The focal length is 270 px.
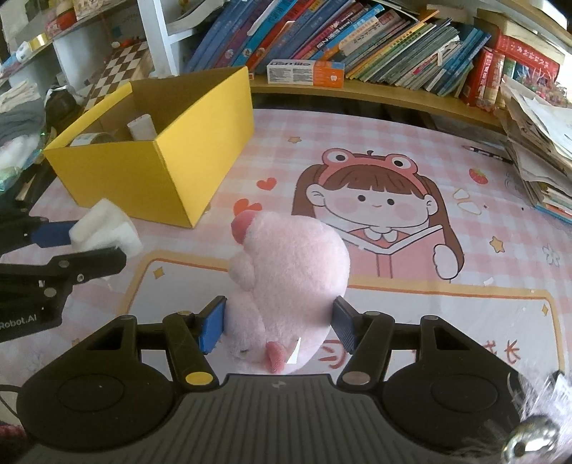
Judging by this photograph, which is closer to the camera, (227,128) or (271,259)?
(271,259)

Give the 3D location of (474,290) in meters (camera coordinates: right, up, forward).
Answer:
(0.209, -0.056, 0.222)

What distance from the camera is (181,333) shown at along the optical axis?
0.081m

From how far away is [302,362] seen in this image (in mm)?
128

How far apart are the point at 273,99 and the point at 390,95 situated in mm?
244

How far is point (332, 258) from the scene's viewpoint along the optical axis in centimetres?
13.4

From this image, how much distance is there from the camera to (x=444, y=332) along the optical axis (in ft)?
0.237

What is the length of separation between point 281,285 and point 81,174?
0.308 metres

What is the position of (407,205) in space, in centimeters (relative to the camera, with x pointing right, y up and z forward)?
(15.9, 3.9, 29.8)

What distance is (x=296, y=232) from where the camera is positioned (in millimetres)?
136

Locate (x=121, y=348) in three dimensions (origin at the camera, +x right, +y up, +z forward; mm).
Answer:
(-45, -32, 62)

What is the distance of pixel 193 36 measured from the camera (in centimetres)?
45.6

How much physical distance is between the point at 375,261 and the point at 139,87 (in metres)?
0.471

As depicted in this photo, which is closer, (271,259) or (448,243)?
(271,259)

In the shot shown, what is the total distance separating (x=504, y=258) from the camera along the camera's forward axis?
0.240 m

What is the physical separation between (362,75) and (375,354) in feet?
1.800

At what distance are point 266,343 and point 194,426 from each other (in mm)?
83

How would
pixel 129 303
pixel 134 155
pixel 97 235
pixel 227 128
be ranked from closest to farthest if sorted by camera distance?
pixel 97 235 < pixel 134 155 < pixel 129 303 < pixel 227 128

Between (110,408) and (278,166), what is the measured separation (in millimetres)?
342

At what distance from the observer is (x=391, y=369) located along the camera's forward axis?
181mm

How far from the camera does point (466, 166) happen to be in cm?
34.5

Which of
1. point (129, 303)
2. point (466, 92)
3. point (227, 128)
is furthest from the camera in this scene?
point (466, 92)
